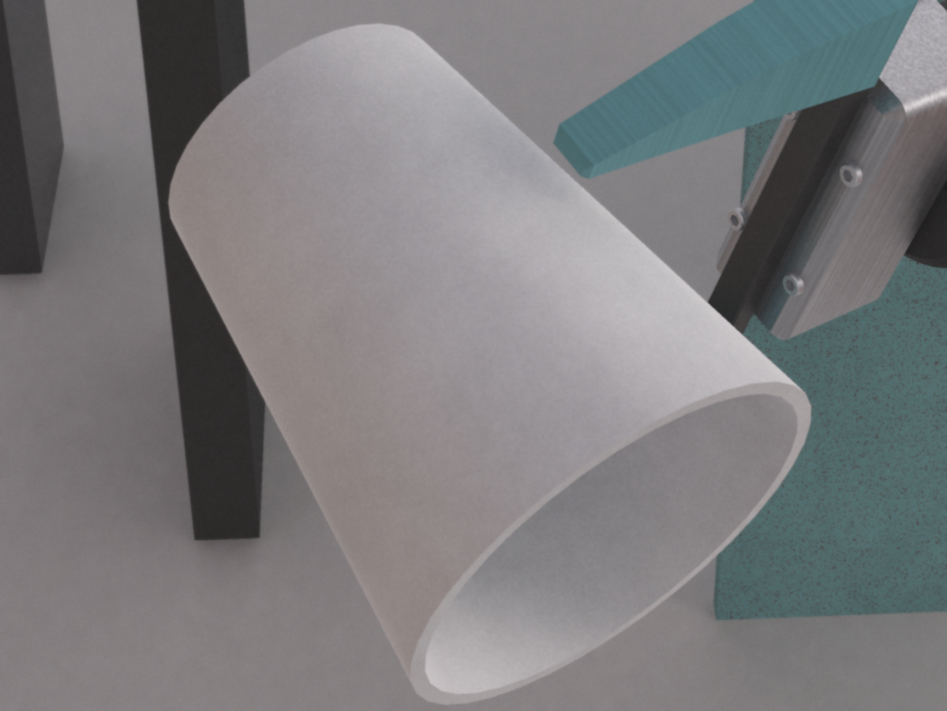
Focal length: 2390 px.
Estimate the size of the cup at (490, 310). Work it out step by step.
Physical size ≈ 12.4 cm
Edges: (344, 29), (647, 613)
Size in the image = √((647 - 344)² + (613 - 29)²) = 658 px
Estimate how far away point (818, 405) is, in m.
1.848
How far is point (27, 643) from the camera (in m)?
1.966
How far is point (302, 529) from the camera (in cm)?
207.6
